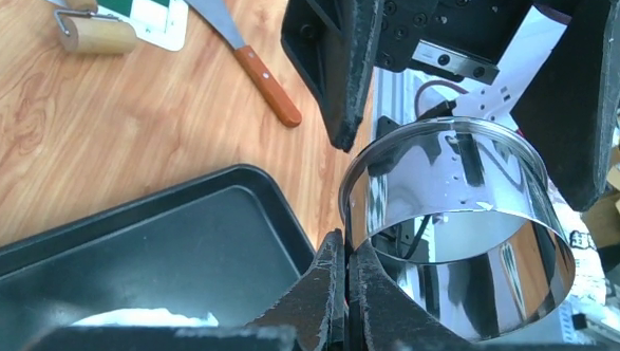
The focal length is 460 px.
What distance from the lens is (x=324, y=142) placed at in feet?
1.97

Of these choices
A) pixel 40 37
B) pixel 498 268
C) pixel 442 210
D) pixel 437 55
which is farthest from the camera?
pixel 40 37

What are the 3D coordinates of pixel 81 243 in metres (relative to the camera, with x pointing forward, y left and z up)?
(0.377, 0.180, -0.054)

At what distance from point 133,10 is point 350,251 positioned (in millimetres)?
473

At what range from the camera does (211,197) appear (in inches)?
18.39

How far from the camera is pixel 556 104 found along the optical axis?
7.35 inches

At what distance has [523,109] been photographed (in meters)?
0.21

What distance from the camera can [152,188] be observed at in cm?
43.5

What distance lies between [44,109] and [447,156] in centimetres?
39.1

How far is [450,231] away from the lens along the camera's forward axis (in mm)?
162

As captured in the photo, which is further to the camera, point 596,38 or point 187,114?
point 187,114

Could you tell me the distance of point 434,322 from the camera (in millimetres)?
76

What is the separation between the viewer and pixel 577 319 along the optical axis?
731 millimetres

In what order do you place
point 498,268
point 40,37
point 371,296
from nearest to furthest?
point 371,296
point 498,268
point 40,37

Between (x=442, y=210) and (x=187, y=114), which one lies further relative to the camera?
(x=187, y=114)

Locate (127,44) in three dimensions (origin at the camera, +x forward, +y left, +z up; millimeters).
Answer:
(458, 175, 125)

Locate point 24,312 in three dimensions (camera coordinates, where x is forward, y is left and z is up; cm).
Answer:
(33.9, 20.2, -9.8)

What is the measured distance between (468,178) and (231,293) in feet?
1.17

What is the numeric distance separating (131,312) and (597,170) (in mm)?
350

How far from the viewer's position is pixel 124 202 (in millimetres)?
414

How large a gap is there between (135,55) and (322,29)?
0.35 m

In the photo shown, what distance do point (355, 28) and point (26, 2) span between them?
16.23 inches

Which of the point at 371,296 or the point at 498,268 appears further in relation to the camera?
the point at 498,268
